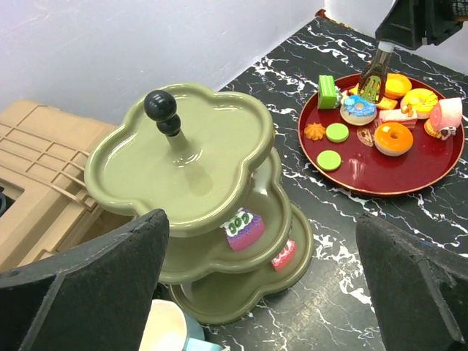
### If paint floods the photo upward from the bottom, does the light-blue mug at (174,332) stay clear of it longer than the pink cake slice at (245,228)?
No

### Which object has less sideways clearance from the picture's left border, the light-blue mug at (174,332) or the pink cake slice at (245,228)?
The light-blue mug

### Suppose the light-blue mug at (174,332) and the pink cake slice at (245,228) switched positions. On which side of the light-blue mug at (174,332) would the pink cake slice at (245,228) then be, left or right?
Left

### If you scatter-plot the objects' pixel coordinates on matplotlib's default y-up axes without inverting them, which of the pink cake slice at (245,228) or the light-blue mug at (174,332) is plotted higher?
The light-blue mug

